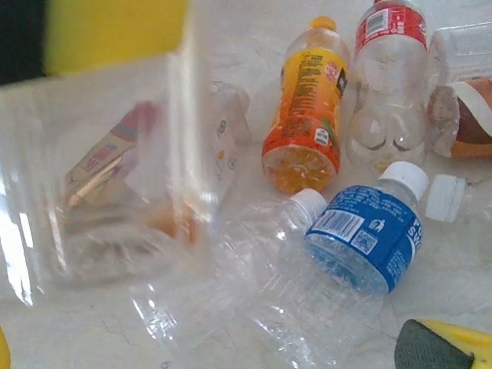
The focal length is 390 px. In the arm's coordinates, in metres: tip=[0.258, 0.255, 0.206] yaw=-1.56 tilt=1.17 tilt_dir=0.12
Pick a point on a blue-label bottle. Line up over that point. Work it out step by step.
Blue-label bottle: at (360, 234)
Where the gripper would land: below the image
Offset right in the image ~ 0.068 m
Offset up in the image ~ 0.101 m
Image right, in the arm's axes = (cos(yaw), sin(yaw)) = (cos(-1.56), sin(-1.56)) = (0.011, -1.000)
Image up, in the arm's axes = (-sin(yaw), cos(yaw)) = (1.000, 0.011)
Move = offset right * image right + offset up * image up = 0.068 * (0.011, -1.000) + 0.101 * (1.000, 0.011) = (0.102, -0.067) m
New position = tip + move = (0.258, 0.255) + (0.102, -0.067) = (0.360, 0.188) m
Length of the move = sqrt(0.102**2 + (-0.067)**2) = 0.122 m
Lined up already (within 0.02 m)? 0.122 >= 0.02, so no
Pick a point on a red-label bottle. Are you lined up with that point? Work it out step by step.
Red-label bottle: at (385, 65)
Where the gripper would land: below the image
Offset right in the image ~ 0.132 m
Offset up in the image ~ 0.267 m
Image right, in the arm's axes = (cos(yaw), sin(yaw)) = (cos(-1.56), sin(-1.56)) = (0.011, -1.000)
Image up, in the arm's axes = (-sin(yaw), cos(yaw)) = (1.000, 0.011)
Move = offset right * image right + offset up * image up = 0.132 * (0.011, -1.000) + 0.267 * (1.000, 0.011) = (0.268, -0.129) m
New position = tip + move = (0.258, 0.255) + (0.268, -0.129) = (0.526, 0.126) m
Length of the move = sqrt(0.268**2 + (-0.129)**2) = 0.297 m
Lined up (within 0.02 m)? 0.297 >= 0.02, so no
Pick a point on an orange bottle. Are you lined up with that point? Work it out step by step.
Orange bottle: at (305, 105)
Where the gripper would land: below the image
Offset right in the image ~ 0.058 m
Offset up in the image ~ 0.230 m
Image right, in the arm's axes = (cos(yaw), sin(yaw)) = (cos(-1.56), sin(-1.56)) = (0.011, -1.000)
Image up, in the arm's axes = (-sin(yaw), cos(yaw)) = (1.000, 0.011)
Move = offset right * image right + offset up * image up = 0.058 * (0.011, -1.000) + 0.230 * (1.000, 0.011) = (0.231, -0.055) m
New position = tip + move = (0.258, 0.255) + (0.231, -0.055) = (0.489, 0.200) m
Length of the move = sqrt(0.231**2 + (-0.055)**2) = 0.237 m
Lined up (within 0.02 m)? 0.237 >= 0.02, so no
